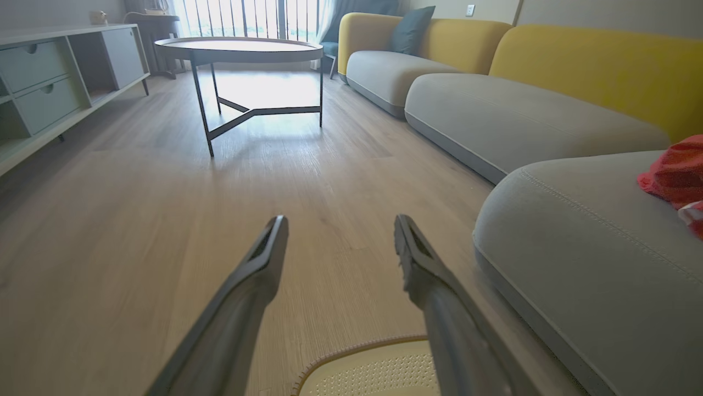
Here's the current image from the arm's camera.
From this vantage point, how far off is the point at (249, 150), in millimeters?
approx. 1369 millimeters

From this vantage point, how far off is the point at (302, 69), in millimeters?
approx. 3258 millimeters

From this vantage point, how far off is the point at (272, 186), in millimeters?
approx. 1105 millimeters

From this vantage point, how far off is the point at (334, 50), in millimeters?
approx. 3027 millimeters

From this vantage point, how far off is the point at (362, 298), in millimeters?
approx. 682 millimeters

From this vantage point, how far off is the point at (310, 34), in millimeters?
approx. 3367 millimeters

